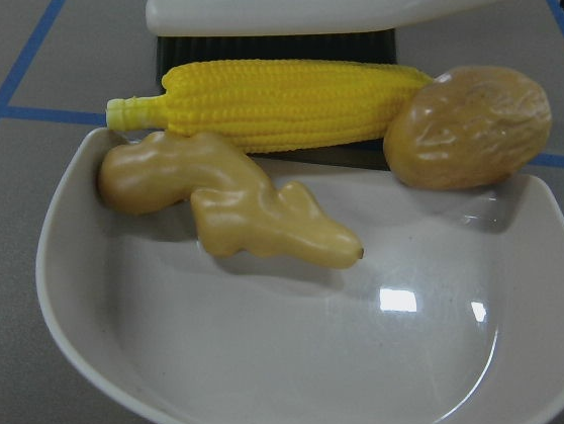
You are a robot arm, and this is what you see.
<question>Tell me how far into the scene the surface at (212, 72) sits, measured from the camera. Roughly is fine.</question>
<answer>229 mm from the camera.</answer>
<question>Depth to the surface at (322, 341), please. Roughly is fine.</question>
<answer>216 mm, roughly.</answer>
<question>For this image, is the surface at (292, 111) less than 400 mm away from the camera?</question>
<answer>Yes.</answer>
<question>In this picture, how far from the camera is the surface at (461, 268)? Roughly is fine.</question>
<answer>The camera is 243 mm from the surface at (461, 268).</answer>
